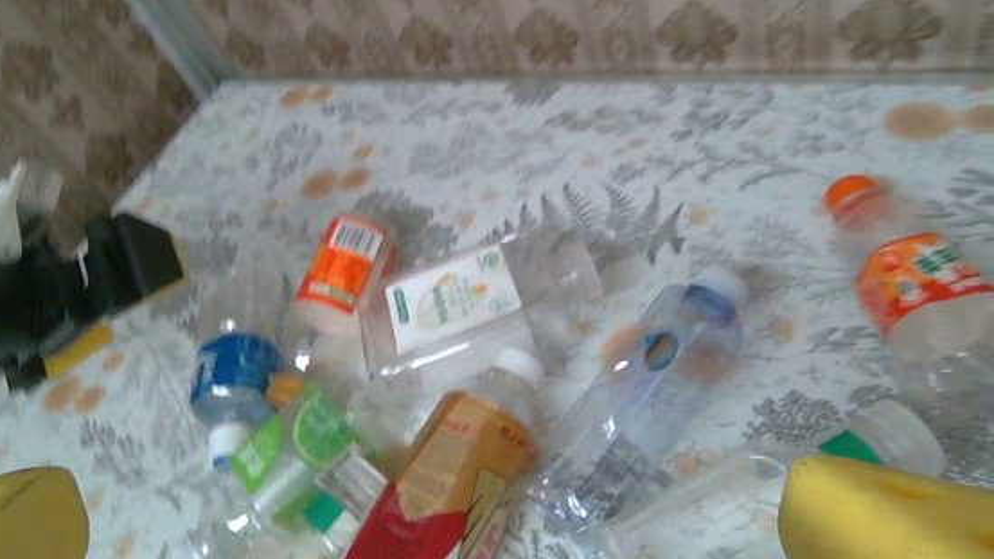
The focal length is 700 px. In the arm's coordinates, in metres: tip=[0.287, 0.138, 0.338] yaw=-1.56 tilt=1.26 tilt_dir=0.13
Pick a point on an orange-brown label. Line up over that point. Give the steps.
Orange-brown label: at (915, 272)
Going straight down, the gripper lands: below the image
Offset right in the image: about 0.177 m
Offset up in the image: about 0.199 m
Image right, in the arm's axes = (cos(yaw), sin(yaw)) = (cos(-1.56), sin(-1.56)) = (0.011, -1.000)
Image up, in the arm's axes = (-sin(yaw), cos(yaw)) = (1.000, 0.011)
Move = offset right * image right + offset up * image up = 0.177 * (0.011, -1.000) + 0.199 * (1.000, 0.011) = (0.201, -0.175) m
Target = tip + move = (0.287, 0.138) + (0.201, -0.175) = (0.488, -0.037) m
Distance to move = sqrt(0.201^2 + (-0.175)^2) = 0.267 m
Already lined up (within 0.02 m)? 0.267 >= 0.02, so no
